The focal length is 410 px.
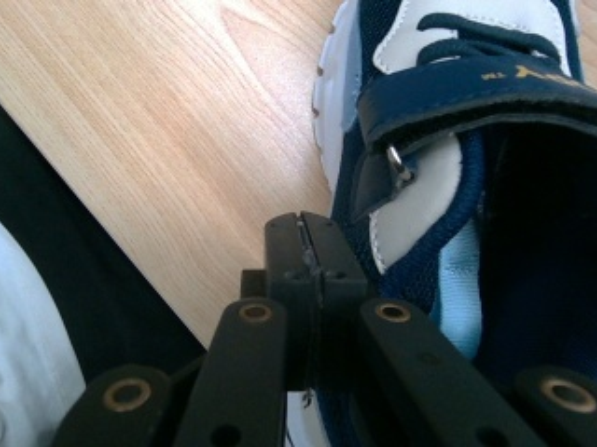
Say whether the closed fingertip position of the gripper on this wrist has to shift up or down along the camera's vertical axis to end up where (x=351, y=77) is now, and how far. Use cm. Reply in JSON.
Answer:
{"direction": "up", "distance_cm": 5.3}

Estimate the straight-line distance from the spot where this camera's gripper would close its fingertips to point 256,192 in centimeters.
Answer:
6.6

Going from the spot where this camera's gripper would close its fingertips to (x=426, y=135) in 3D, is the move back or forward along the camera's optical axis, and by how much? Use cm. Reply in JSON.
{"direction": "back", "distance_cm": 2.6}

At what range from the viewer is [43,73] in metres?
0.17

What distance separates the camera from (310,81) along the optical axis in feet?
0.58

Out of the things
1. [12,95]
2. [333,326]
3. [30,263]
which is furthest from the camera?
[30,263]

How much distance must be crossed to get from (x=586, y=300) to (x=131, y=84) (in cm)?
17.8

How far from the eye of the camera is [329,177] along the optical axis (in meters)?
0.16

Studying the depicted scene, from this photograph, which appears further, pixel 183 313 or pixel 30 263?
pixel 30 263

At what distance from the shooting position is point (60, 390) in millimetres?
237

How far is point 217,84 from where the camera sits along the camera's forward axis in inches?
6.86

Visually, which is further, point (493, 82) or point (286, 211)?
point (286, 211)

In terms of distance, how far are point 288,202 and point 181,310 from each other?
0.06 meters

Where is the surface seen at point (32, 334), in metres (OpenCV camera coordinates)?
(-0.160, 0.067, 0.230)

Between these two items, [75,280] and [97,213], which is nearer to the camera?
[97,213]

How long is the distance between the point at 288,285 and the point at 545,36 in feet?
0.37

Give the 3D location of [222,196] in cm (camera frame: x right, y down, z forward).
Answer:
(-3.3, -1.2, 17.2)

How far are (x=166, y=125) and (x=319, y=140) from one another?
0.07 m

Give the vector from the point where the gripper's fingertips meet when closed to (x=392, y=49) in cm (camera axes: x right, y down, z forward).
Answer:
(2.8, -5.7, 0.8)

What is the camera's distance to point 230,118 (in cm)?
17.4

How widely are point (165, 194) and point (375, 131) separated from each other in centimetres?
11.5

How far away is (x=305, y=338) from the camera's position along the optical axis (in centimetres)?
8.1

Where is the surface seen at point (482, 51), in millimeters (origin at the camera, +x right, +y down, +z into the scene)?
(50, -48, 116)

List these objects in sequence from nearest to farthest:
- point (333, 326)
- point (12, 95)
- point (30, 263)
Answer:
point (333, 326), point (12, 95), point (30, 263)

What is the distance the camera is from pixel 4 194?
0.751 feet

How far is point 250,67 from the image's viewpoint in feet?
0.58
